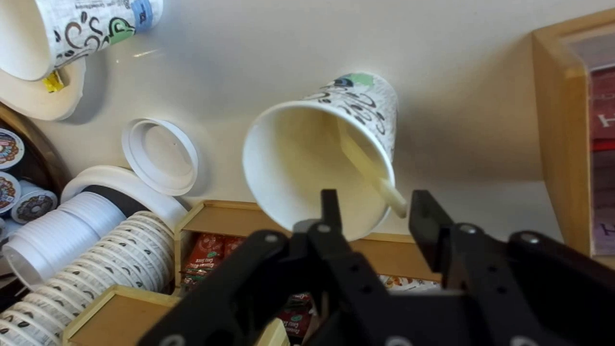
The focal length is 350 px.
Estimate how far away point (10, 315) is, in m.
0.302
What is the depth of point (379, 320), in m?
0.075
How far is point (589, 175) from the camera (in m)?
0.162
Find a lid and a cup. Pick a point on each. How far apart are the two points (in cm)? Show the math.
Lid: at (156, 145), depth ≈ 39.0 cm
Cup: at (298, 164), depth ≈ 24.5 cm
Offset in the image plane ≈ 16.3 cm
Depth offset = 39.0 − 24.5 = 14.5 cm
Distance = √(offset in the image plane² + depth offset²) = √(16.3² + 14.5²) = 21.8 cm
